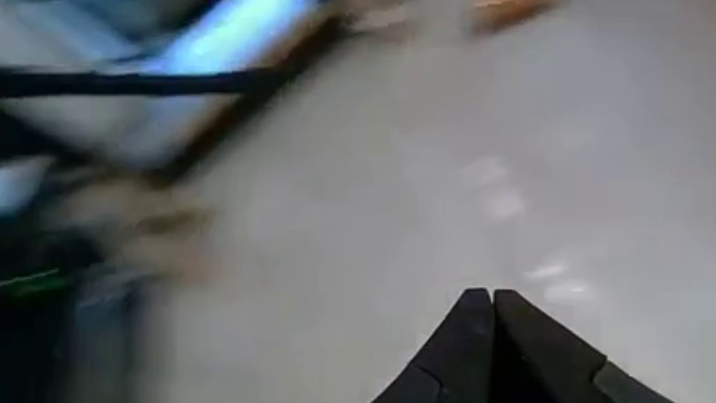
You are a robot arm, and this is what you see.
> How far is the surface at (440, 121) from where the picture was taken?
507 mm
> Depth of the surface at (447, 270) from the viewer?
413 mm
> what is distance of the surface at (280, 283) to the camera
533 mm
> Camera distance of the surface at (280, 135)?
679 mm
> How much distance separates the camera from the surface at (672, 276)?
301 mm
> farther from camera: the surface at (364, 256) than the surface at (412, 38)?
Nope
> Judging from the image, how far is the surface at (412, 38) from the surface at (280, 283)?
288 mm
